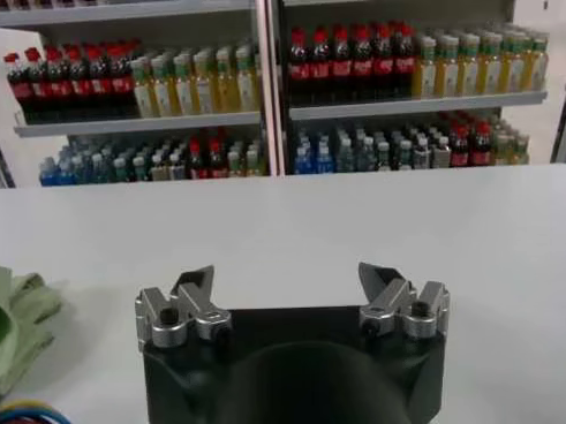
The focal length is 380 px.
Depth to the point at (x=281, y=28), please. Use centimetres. ~119.0 cm
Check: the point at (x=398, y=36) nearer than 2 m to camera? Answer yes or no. Yes
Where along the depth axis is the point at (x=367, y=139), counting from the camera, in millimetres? ~1338 mm
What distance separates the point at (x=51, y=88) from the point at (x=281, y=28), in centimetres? ~80.4 cm
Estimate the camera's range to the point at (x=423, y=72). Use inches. ~48.5 in
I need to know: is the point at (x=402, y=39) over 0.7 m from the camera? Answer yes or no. Yes
